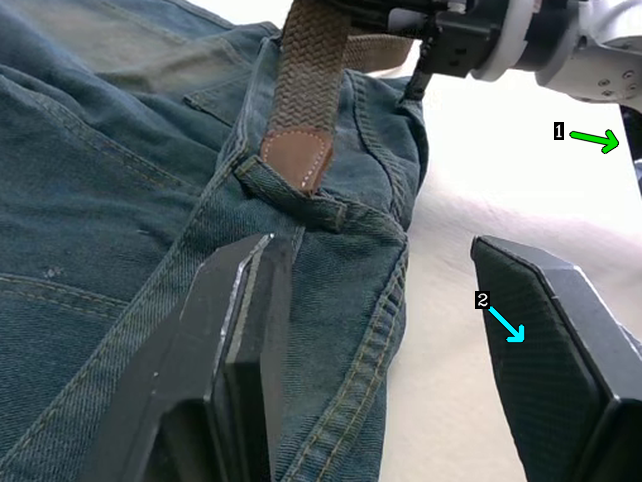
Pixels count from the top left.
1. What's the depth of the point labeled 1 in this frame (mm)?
The point labeled 1 sits about 482 mm away.
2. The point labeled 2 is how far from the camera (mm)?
Around 74 mm.
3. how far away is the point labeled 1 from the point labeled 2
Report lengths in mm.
About 499 mm apart.
